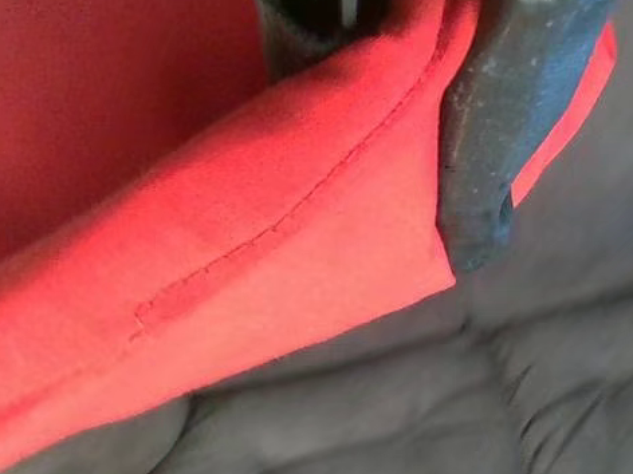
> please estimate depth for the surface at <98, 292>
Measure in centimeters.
around 6 centimeters
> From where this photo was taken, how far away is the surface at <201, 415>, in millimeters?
around 840 millimeters
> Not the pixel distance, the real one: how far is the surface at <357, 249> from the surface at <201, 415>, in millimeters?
around 844 millimeters
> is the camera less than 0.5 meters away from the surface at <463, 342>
no
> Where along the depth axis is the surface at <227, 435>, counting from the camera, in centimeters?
around 82 centimeters
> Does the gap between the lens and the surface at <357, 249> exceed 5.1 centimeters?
yes
